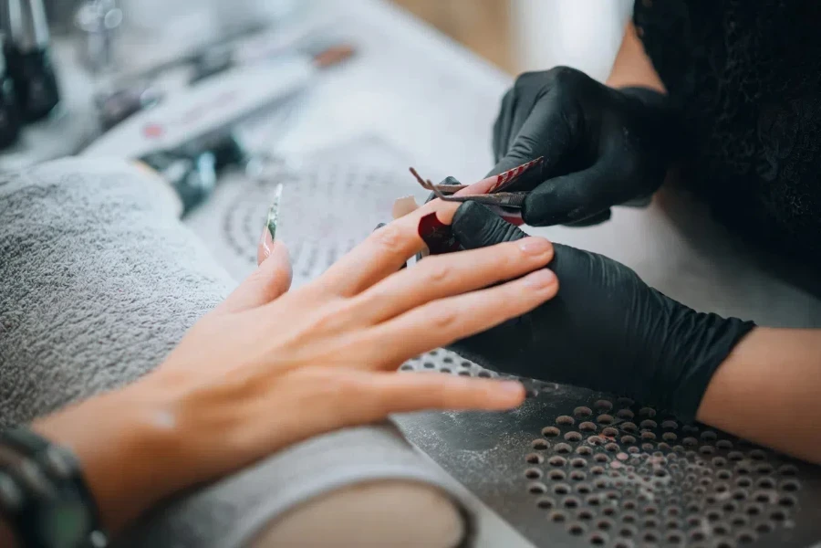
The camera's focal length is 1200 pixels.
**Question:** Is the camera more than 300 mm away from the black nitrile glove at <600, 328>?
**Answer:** yes

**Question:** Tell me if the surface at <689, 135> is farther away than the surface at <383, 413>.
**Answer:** yes

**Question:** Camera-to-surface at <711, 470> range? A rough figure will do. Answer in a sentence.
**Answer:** The camera sees the surface at <711, 470> at a depth of 655 mm.

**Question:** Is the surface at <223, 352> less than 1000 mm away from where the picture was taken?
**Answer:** yes

